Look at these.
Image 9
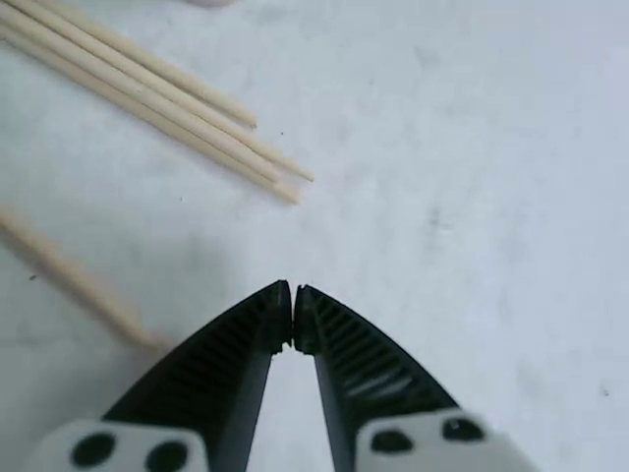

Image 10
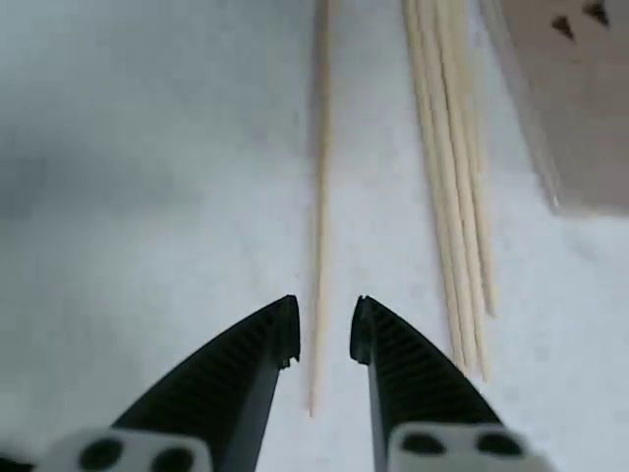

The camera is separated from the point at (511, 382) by 229 millimetres.
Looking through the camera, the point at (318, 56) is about 186 millimetres away.
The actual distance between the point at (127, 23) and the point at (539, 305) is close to 225 millimetres.
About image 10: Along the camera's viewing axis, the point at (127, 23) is 170 millimetres out.
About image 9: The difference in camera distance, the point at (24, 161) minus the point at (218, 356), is 66 millimetres.
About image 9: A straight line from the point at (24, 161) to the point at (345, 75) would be 148 millimetres long.
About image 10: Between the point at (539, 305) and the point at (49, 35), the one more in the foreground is the point at (49, 35).
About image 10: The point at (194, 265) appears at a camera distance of 190 millimetres.
